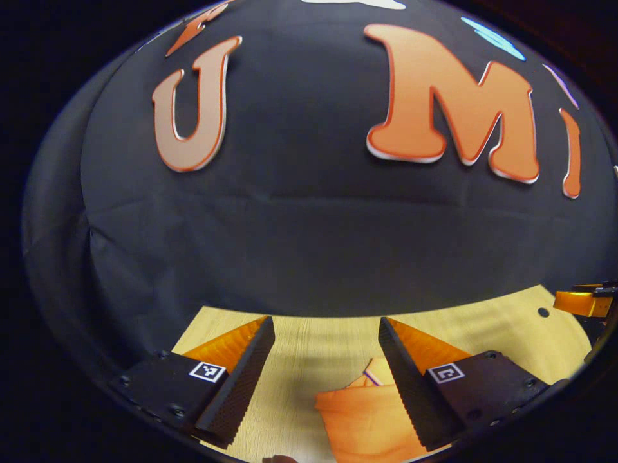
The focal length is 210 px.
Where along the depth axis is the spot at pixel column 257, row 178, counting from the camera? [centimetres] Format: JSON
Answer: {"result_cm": 28.7}
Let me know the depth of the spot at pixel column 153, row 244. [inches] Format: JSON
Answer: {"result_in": 14.7}
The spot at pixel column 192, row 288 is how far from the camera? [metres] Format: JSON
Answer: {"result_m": 0.416}
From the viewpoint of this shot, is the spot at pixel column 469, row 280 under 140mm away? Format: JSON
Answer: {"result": false}
